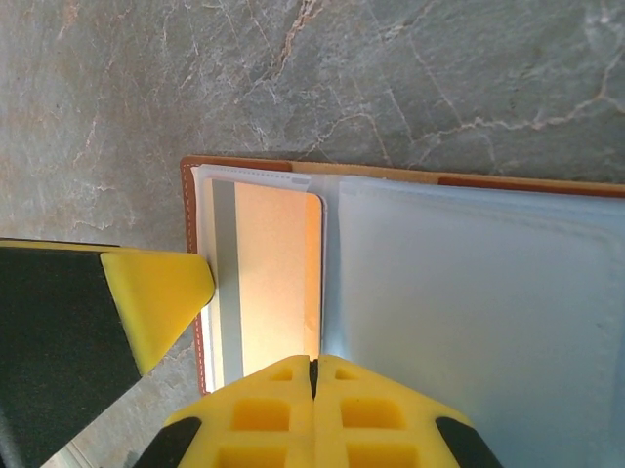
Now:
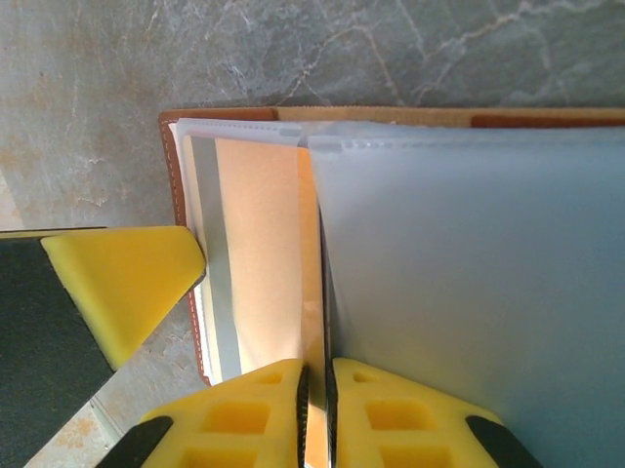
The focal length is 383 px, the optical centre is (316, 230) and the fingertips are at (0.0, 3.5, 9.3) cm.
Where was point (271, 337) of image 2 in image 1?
[274, 347]
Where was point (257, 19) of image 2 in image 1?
[282, 96]
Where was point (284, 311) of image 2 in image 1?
[289, 326]
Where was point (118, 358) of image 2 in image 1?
[146, 364]
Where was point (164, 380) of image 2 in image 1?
[148, 401]
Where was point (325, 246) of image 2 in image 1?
[326, 270]
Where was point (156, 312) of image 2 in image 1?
[178, 325]
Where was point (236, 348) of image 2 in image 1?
[241, 358]
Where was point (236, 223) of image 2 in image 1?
[251, 252]
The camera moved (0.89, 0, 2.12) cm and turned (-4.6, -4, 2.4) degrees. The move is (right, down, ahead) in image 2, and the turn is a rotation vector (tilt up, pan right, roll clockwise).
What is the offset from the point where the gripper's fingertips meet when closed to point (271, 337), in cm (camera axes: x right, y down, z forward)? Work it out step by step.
In image 1: (274, 347)
Lens distortion: small
Without the rotation = (274, 347) rotated by (4.6, 4, -2.4) degrees = (306, 315)
Parallax in x = 306 - 271 = 35 px
Pixels from centre = 306 - 316 = -10 px
Depth = (focal length * move right - pixels from centre * move ahead) / parallax = (383 * 0.89 - (-10) * 2.12) / 35 = (340.87 - (-21.2)) / 35 = 362.07 / 35 = 10.3 cm
Right of the camera = (x - centre x) * depth / focal length = (271 - 316) * 10.3 / 383 = -1.2 cm
Down from the camera = (y - centre y) * depth / focal length = (337 - 230) * 10.3 / 383 = 2.9 cm
Offset = (right, down, depth) - fingertips = (-1.2, 2.9, 10.3) - (0.0, 3.5, 9.3) = (-1.2, -0.6, 1.0) cm
If I closed now, would that point be between the fingertips? maybe
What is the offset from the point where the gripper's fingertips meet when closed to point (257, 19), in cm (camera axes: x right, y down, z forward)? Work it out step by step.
In image 1: (282, 96)
Lens distortion: small
Without the rotation = (282, 96) rotated by (4.6, 4, -2.4) degrees = (302, 62)
Parallax in x = 302 - 257 = 45 px
Pixels from centre = 302 - 316 = -14 px
Depth = (focal length * move right - pixels from centre * move ahead) / parallax = (383 * 0.89 - (-14) * 2.12) / 45 = (340.87 - (-29.68)) / 45 = 370.55 / 45 = 8.2 cm
Right of the camera = (x - centre x) * depth / focal length = (257 - 316) * 8.2 / 383 = -1.3 cm
Down from the camera = (y - centre y) * depth / focal length = (19 - 230) * 8.2 / 383 = -4.5 cm
Offset = (right, down, depth) - fingertips = (-1.3, -4.5, 8.2) - (0.0, 3.5, 9.3) = (-1.3, -8.0, -1.1) cm
If I closed now, would that point be between the fingertips? no
